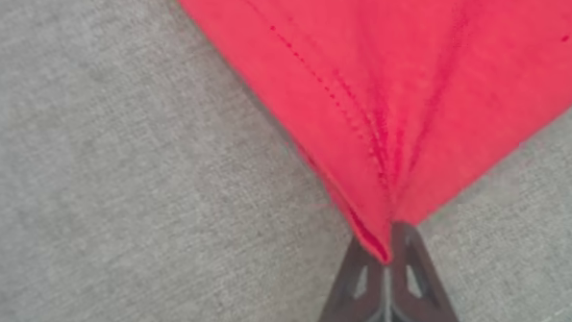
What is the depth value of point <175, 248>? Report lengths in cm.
Point <175, 248> sits about 12.8 centimeters away.
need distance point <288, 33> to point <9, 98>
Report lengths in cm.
Roughly 7.3 centimeters in a straight line.
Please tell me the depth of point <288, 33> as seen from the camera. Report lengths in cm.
Estimated at 13.1 centimeters.
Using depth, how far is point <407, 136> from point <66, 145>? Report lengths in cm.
About 8.6 centimeters, straight-line.
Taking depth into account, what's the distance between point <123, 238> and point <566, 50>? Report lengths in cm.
Roughly 12.9 centimeters in a straight line.
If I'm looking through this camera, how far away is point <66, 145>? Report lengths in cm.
13.4 centimeters.
